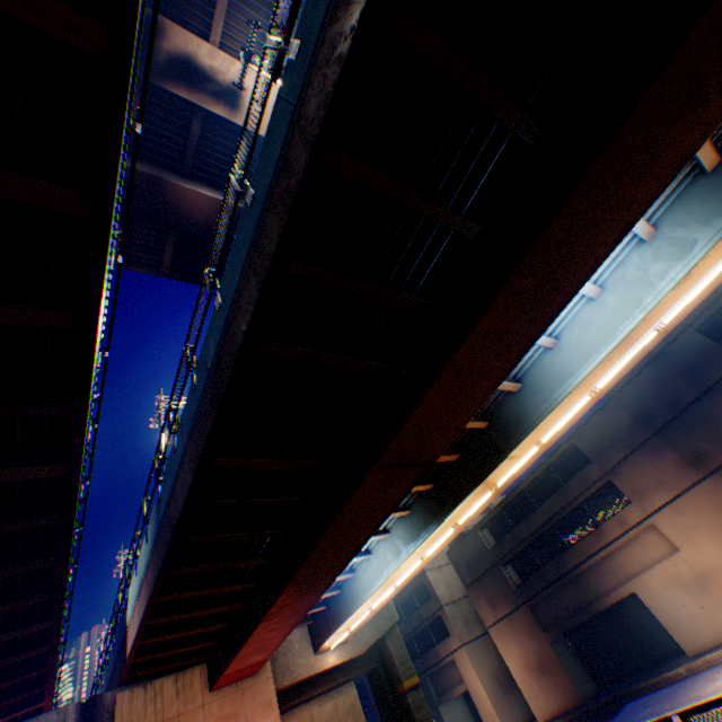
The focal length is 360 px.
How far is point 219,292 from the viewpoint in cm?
849

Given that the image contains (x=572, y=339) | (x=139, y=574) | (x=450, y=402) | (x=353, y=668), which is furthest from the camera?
(x=353, y=668)

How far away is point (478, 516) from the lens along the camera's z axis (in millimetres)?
43250

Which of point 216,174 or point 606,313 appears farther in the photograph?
point 216,174

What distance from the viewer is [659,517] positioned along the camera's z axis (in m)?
20.8

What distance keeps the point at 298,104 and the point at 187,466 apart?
27.6 ft

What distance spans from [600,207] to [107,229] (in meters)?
7.42

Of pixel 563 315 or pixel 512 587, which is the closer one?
pixel 563 315

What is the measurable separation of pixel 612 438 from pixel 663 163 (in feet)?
72.7

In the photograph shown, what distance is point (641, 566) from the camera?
845 inches

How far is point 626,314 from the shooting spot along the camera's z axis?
9.44 m

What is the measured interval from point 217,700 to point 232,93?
26.3m

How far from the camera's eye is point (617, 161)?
5.46m

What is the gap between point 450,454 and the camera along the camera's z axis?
43.2 feet

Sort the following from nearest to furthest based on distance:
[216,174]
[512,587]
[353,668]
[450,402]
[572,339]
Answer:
[450,402]
[572,339]
[216,174]
[353,668]
[512,587]

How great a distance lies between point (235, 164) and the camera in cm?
811

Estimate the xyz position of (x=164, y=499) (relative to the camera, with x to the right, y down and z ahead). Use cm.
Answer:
(-618, 434, 1134)

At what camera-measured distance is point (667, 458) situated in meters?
20.8

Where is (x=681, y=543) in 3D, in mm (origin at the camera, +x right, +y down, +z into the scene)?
(17698, 10046, 19906)

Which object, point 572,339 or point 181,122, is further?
point 181,122

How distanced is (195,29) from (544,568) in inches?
1419

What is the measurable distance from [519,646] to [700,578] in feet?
44.1

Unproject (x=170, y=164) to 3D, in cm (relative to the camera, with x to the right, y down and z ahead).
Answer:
(-896, -928, 1702)
